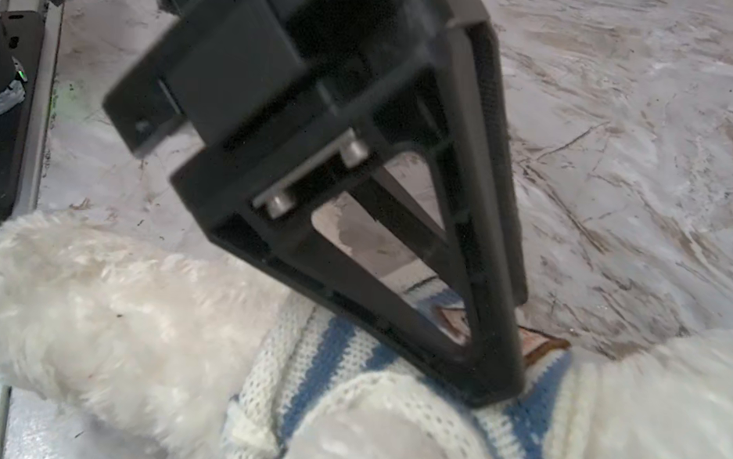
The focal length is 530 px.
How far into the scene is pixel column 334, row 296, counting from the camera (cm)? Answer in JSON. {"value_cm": 12.3}
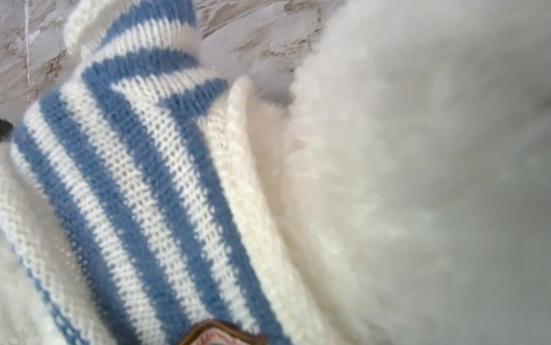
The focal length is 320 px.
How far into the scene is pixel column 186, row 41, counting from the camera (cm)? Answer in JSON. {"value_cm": 9.5}
